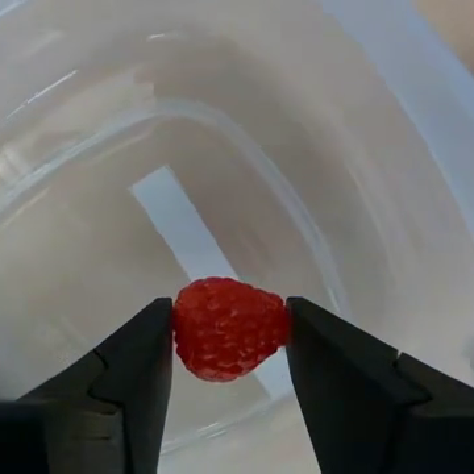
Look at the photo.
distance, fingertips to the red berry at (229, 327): 1.3 cm.
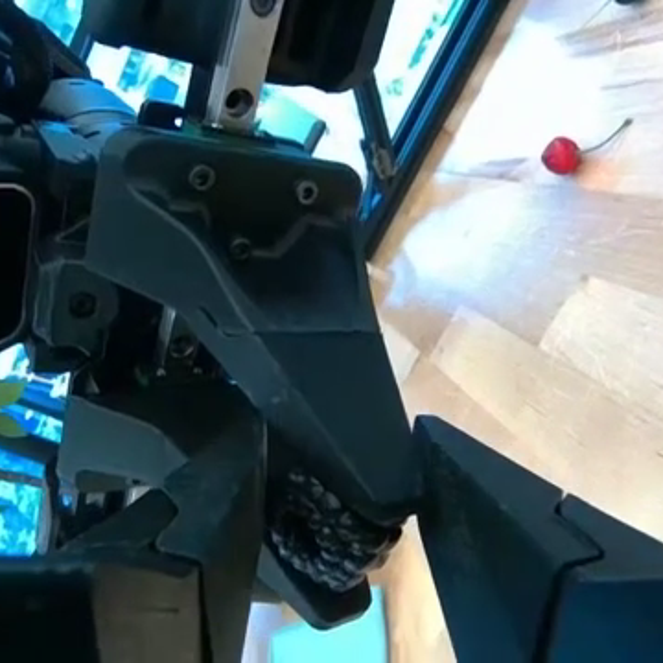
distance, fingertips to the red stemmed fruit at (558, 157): 33.3 cm.
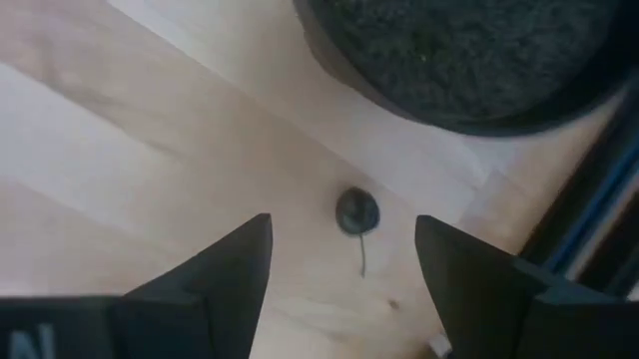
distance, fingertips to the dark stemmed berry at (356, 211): 8.2 cm.
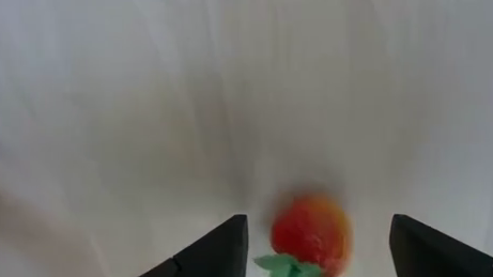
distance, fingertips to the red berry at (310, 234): 0.2 cm.
